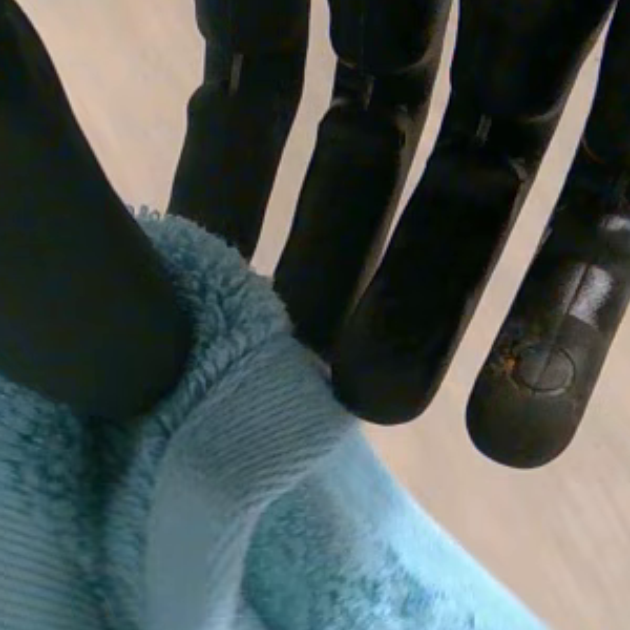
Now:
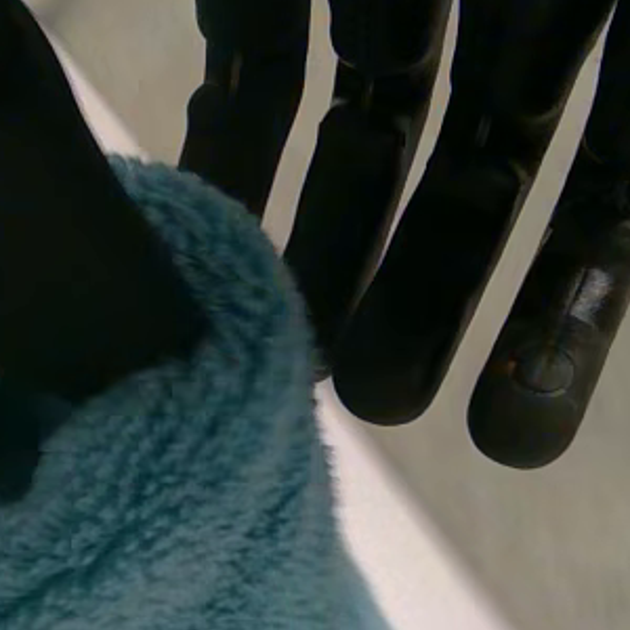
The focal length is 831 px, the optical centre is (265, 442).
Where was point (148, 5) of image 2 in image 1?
out of view
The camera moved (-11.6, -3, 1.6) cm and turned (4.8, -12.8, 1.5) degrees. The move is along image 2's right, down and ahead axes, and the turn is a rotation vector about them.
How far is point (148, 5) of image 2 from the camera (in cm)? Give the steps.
Match in image 1: out of view, so can't triangulate
Estimated depth ≈ 78.2 cm
